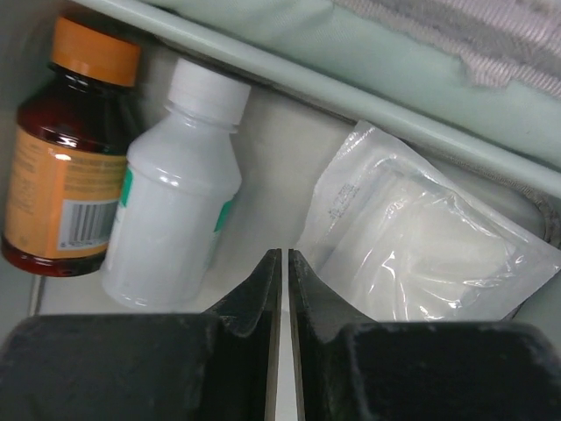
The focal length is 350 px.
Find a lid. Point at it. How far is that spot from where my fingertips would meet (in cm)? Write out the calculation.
Where the fingertips would meet: pixel (284, 257), depth ≈ 14.9 cm
Lid: pixel (86, 52), depth ≈ 12.0 cm
Ahead = object depth - fingertip depth = 12.0 - 14.9 = -2.9 cm
Right of the fingertips ≈ -6.9 cm
Down from the fingertips ≈ -7.5 cm
Distance = √(ahead² + right² + down²) = √((-2.9)² + (-6.9)² + (-7.5)²) = 10.6 cm
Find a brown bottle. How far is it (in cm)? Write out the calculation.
Location: (76, 133)
Edges: (37, 274), (100, 33)
Size in pixels = √((100 - 37)² + (274 - 33)²) = 249 px
Actual size ≈ 9.8 cm
Distance = focal length · actual size / size in pixels = 350 · 9.8 / 249 = 13.8 cm
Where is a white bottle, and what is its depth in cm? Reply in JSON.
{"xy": [184, 179], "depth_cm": 12.5}
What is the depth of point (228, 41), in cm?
8.0
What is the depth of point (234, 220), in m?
0.171
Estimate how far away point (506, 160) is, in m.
0.083
